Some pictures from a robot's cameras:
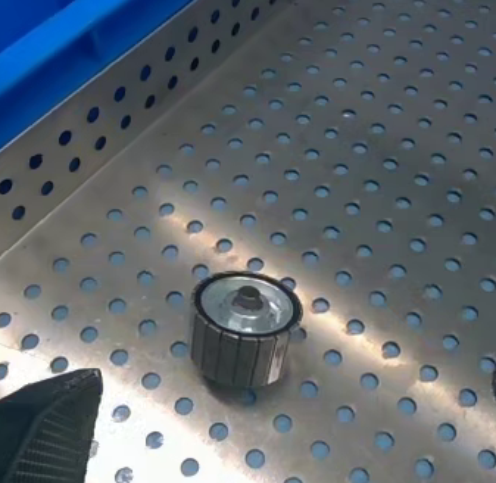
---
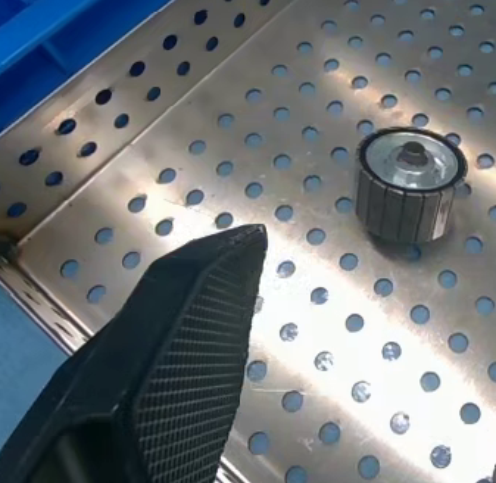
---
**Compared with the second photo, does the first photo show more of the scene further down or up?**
Up.

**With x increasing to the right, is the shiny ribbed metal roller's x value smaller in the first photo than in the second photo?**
Yes.

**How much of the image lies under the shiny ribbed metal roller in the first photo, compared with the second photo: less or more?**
Less.

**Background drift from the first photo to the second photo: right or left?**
Right.

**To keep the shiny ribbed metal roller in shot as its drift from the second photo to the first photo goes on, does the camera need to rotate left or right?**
Left.

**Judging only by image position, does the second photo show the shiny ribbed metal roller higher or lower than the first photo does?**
Higher.

